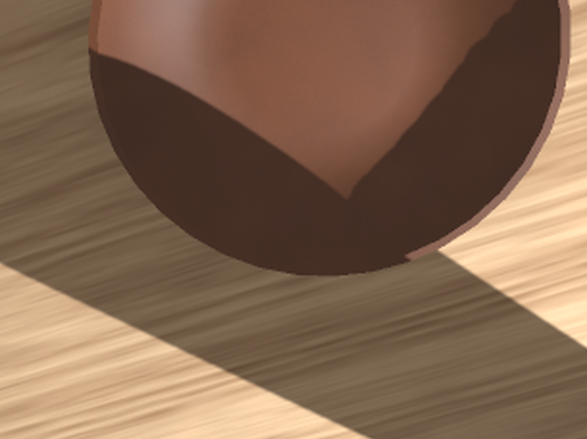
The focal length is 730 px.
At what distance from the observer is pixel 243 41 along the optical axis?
24.9 cm

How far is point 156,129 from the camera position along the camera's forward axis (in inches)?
9.85

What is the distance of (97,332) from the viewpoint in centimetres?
30.7

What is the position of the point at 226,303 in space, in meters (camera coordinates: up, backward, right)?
(-0.033, -0.301, -0.028)

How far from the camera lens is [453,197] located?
25.8cm

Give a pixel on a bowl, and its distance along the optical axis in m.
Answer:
(330,39), 0.249 m

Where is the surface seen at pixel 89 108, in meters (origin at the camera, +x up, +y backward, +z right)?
(0.041, -0.264, -0.076)

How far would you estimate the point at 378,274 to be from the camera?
0.967 ft

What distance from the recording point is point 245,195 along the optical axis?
0.265 m

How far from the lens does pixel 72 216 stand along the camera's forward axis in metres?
0.284

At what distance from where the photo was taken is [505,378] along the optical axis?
316 millimetres
